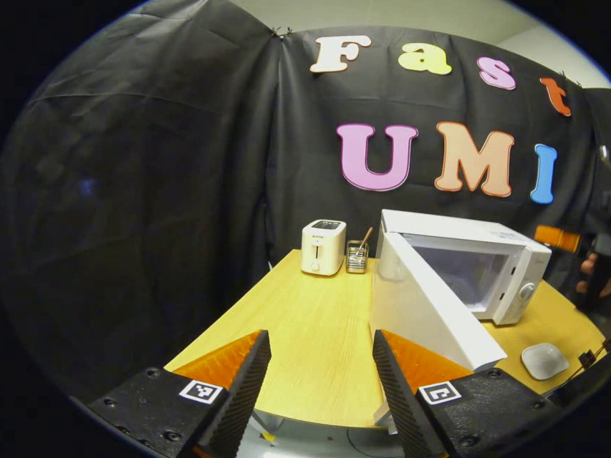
Distance to point (387, 160) exceeds distance to point (308, 406) by how much (cm)? Reply in plain English.
Close to 55.7 cm.
Need the farther of point (417, 169) and point (160, 339) from the camera. Reply in plain English.
point (417, 169)
Guess how far point (317, 202) is from the lens. Give it in cm. Reply in plain English.
About 92.8 cm.
What's the distance from my viewpoint to point (240, 303) (cm)? Reply in plain English.
Approximately 52.3 cm.
Could you work out the distance between point (317, 202) and point (160, 339) (cm)? Reply in plain English.
About 80.3 cm, straight-line.
